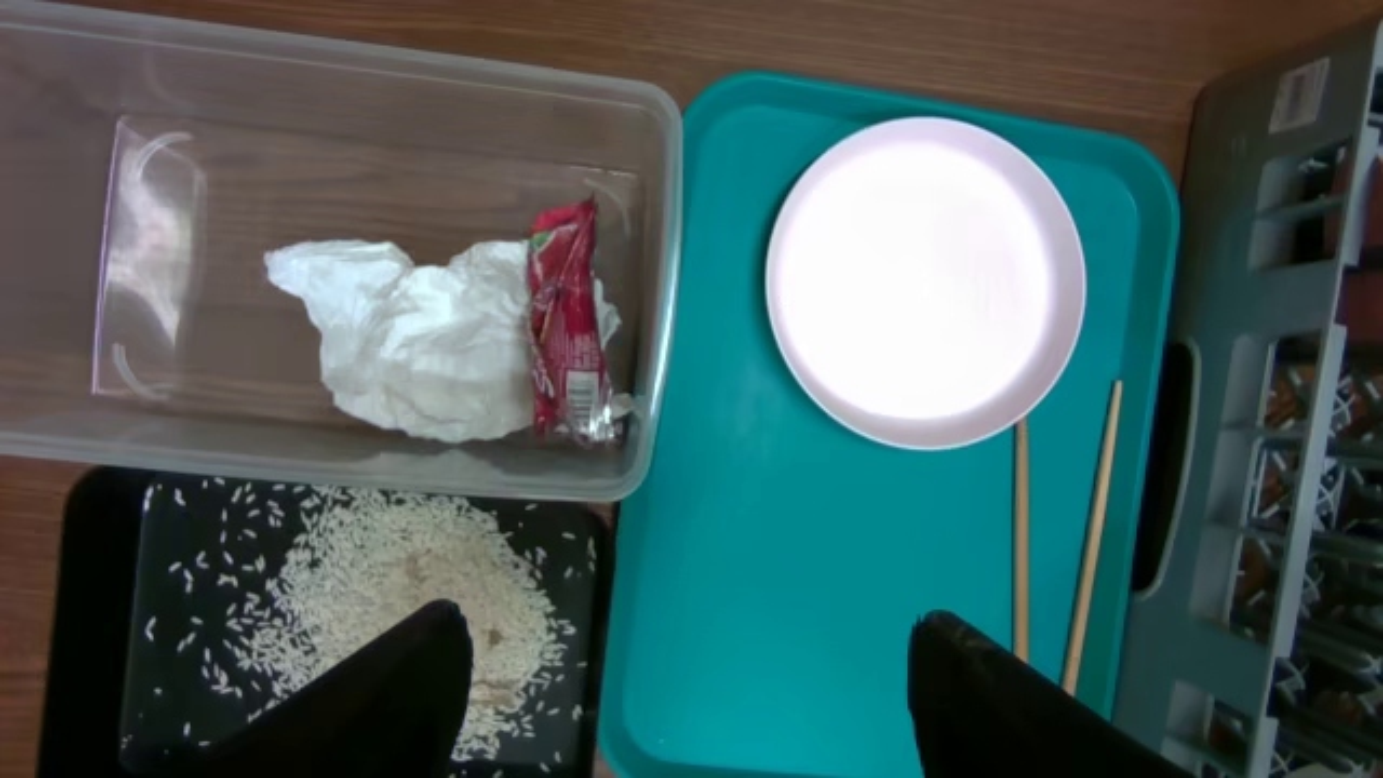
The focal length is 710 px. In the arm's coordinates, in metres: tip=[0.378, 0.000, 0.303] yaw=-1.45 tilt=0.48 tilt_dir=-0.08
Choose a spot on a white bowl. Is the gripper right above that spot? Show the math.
White bowl: pixel (923, 247)
Spot straight below the gripper: (642, 470)
Offset right in the picture ≈ 0.167 m
Offset up in the picture ≈ 0.121 m
Picture right, in the arm's axes = (cos(yaw), sin(yaw)) = (cos(-1.45), sin(-1.45)) = (0.121, -0.993)
Picture up, in the arm's axes = (-sin(yaw), cos(yaw)) = (0.993, 0.121)
Move = offset right * picture right + offset up * picture up = 0.167 * (0.121, -0.993) + 0.121 * (0.993, 0.121) = (0.140, -0.151) m
Goal = tip + move = (0.378, 0.000) + (0.140, -0.151) = (0.518, -0.151) m
Length of the move = sqrt(0.140^2 + (-0.151)^2) = 0.206 m
Lined up (within 0.02 m)? 0.206 >= 0.02, so no
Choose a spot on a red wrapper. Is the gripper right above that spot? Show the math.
Red wrapper: pixel (573, 411)
Spot straight below the gripper: (642, 470)
Offset right in the picture ≈ -0.034 m
Offset up in the picture ≈ 0.024 m
Picture right, in the arm's axes = (cos(yaw), sin(yaw)) = (cos(-1.45), sin(-1.45)) = (0.121, -0.993)
Picture up, in the arm's axes = (-sin(yaw), cos(yaw)) = (0.993, 0.121)
Move = offset right * picture right + offset up * picture up = -0.034 * (0.121, -0.993) + 0.024 * (0.993, 0.121) = (0.020, 0.037) m
Goal = tip + move = (0.378, 0.000) + (0.020, 0.037) = (0.398, 0.037) m
Length of the move = sqrt(0.020^2 + 0.037^2) = 0.042 m
Lined up (within 0.02 m)? 0.042 >= 0.02, so no
